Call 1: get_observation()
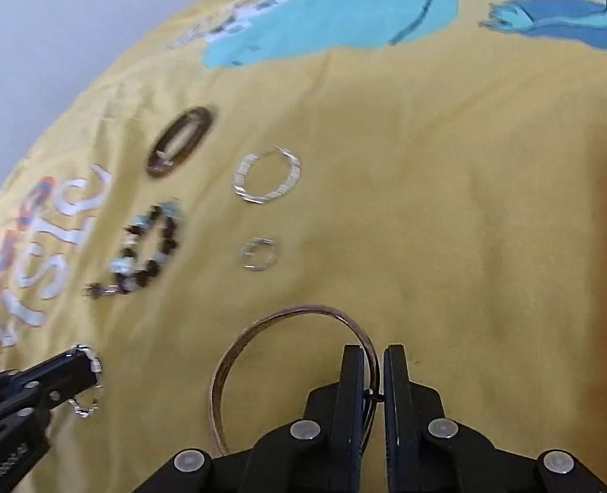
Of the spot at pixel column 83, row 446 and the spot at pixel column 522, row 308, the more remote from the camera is the spot at pixel column 83, row 446.
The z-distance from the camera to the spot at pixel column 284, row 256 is 18.4 centimetres.
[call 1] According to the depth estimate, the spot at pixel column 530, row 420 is 10.0 centimetres from the camera.
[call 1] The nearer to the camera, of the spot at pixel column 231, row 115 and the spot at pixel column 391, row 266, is the spot at pixel column 391, row 266.
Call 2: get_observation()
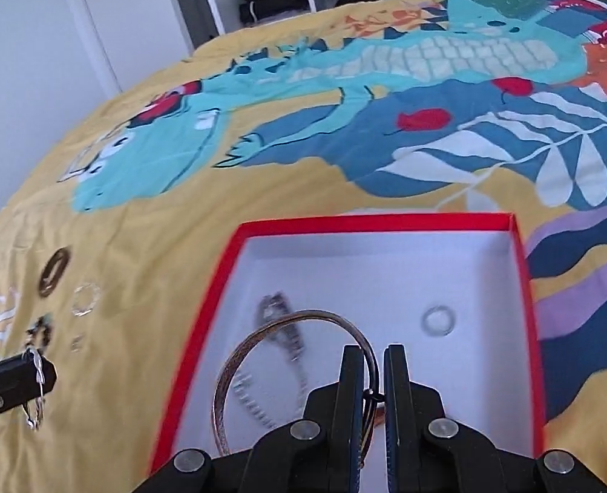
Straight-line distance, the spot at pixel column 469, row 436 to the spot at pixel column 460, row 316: 16.5 centimetres.
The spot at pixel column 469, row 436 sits 6.7 centimetres from the camera.
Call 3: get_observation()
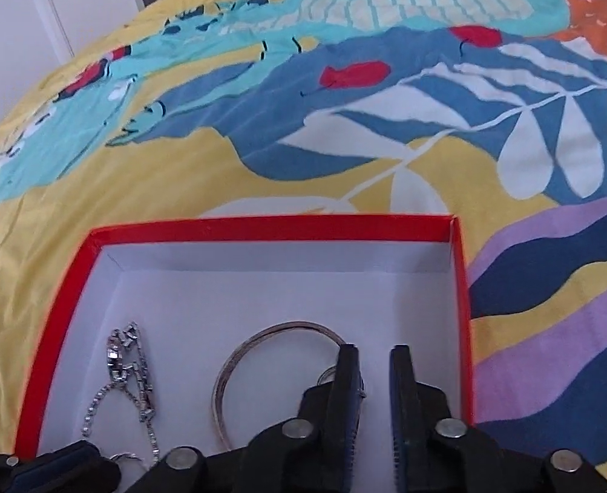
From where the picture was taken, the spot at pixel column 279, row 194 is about 21.9 centimetres away.
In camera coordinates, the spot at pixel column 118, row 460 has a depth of 15.0 centimetres.
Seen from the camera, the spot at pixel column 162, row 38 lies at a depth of 55.8 centimetres.
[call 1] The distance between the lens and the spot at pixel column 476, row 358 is 12.1 centimetres.
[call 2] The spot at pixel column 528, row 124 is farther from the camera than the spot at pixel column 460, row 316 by 10.7 centimetres.
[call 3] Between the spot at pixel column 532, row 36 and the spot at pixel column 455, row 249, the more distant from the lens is the spot at pixel column 532, row 36.
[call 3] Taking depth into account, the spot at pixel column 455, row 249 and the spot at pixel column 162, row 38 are 64.5 centimetres apart.
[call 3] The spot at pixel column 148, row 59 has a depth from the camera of 50.7 centimetres.
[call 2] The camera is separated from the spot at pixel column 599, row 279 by 18.8 centimetres.
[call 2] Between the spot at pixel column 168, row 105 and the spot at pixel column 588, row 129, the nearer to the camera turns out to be the spot at pixel column 588, row 129.
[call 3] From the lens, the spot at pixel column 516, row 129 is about 20.8 centimetres away.
